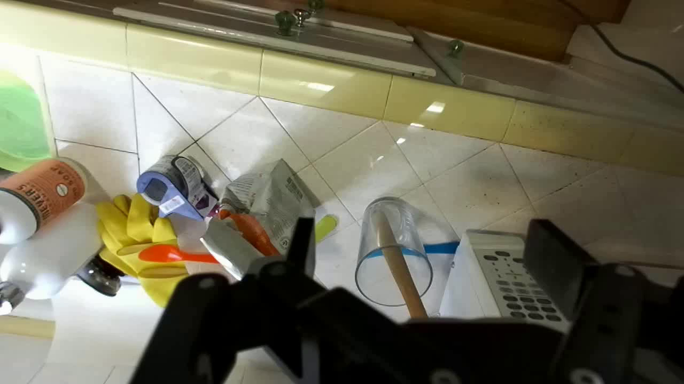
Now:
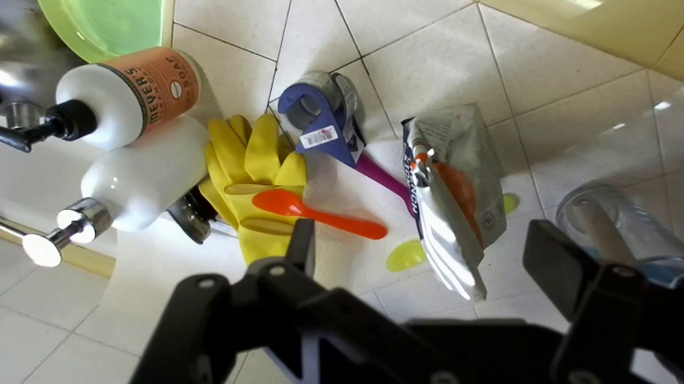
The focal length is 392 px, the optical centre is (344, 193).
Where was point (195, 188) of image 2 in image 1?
[97, 255]
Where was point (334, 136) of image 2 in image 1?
[182, 202]
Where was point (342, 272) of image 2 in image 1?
hidden
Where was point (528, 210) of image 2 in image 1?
[347, 224]
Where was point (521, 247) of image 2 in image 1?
[355, 253]
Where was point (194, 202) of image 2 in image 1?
[100, 266]
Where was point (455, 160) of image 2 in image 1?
[254, 207]
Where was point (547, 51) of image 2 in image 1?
[315, 119]
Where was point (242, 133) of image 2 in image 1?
[124, 207]
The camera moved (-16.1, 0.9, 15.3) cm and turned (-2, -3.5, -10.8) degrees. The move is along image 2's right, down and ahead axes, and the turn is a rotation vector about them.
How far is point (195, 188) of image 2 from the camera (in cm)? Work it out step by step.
Same point in image 1: (97, 255)
Lens distortion: small
With the camera's turn undone = (97, 255) rotated by (2, 3.5, 10.8) degrees = (124, 196)
Parallax in x = 124 - 195 = -71 px
Pixels from centre = 124 - 344 = -220 px
Depth = (focal length × move right - pixels from centre × move ahead) / parallax = (392 × (-16.1) - (-220) × 15.3) / (-71) = (-6311.2 - (-3366)) / (-71) = -2945.2 / (-71) = 41.5 cm
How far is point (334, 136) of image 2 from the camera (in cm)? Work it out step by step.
Same point in image 1: (182, 202)
Lens distortion: small
With the camera's turn undone = (182, 202) rotated by (2, 3.5, 10.8) degrees = (212, 161)
Parallax in x = 212 - 334 = -122 px
Pixels from centre = 212 - 344 = -132 px
Depth = (focal length × move right - pixels from centre × move ahead) / parallax = (392 × (-16.1) - (-132) × 15.3) / (-122) = (-6311.2 - (-2019.6)) / (-122) = -4291.6 / (-122) = 35.2 cm
